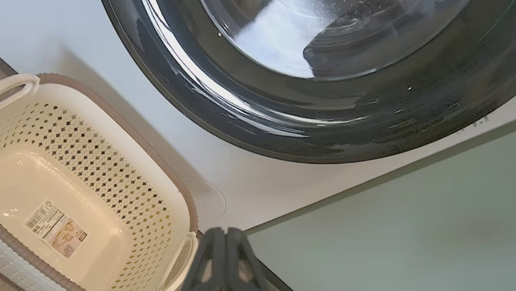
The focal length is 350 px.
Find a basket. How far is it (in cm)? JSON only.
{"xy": [67, 207], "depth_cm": 54.4}
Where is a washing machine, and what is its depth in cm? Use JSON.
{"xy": [304, 60], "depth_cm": 41.2}
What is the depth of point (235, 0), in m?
0.40
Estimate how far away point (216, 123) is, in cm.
45.4
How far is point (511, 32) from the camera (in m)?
0.32
